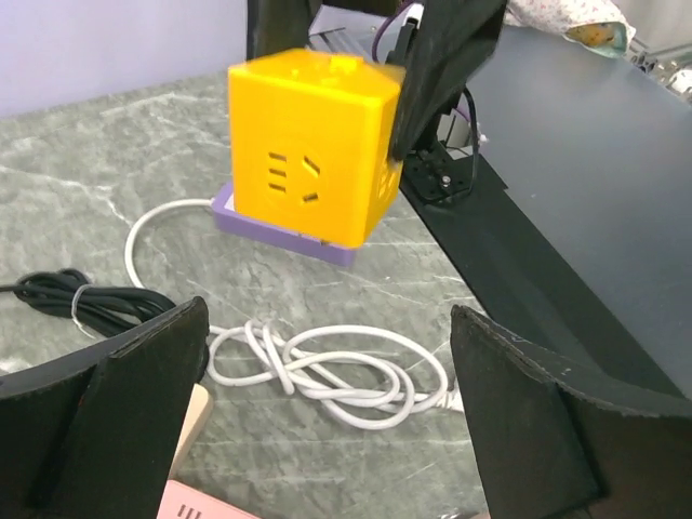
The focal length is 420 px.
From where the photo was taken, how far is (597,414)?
0.210ft

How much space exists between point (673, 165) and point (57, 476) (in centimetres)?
72.2

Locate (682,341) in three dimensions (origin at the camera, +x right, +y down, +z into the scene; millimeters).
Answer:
(340, 79, 421)

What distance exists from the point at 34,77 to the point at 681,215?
33.38 inches

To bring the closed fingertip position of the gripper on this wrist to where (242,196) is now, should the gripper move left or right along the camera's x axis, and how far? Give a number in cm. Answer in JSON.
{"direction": "left", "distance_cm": 3.6}

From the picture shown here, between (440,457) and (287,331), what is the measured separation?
0.176 metres

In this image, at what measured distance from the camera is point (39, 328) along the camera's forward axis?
39.7 cm

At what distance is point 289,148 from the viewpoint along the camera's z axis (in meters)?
0.154

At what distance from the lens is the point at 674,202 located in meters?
0.530

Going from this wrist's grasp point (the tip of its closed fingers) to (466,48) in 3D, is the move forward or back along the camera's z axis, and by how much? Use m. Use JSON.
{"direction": "forward", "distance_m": 0.025}

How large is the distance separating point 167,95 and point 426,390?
1.726 feet

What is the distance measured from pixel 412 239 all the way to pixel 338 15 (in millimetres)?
449

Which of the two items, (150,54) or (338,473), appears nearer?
(338,473)

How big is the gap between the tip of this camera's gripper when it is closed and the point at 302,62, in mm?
97

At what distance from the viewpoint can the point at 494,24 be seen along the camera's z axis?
0.177m

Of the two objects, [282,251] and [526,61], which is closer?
[282,251]

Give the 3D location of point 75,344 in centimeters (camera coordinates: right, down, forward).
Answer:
(-25.0, 7.6, 38.9)

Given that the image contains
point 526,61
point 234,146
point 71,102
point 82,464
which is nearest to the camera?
point 82,464

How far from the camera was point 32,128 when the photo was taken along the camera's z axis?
1.796ft

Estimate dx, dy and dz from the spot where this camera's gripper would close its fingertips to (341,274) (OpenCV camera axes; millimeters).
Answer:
(2, -5, 298)

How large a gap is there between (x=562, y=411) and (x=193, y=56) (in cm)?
69.5

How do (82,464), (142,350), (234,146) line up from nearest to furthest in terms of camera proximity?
(82,464)
(142,350)
(234,146)

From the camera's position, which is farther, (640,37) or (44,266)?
(640,37)

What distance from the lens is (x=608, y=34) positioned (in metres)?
0.716

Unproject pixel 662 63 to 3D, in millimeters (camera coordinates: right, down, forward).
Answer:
(529, -332, 698)

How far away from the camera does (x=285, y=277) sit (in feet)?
1.450

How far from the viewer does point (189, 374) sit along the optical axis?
0.134 metres
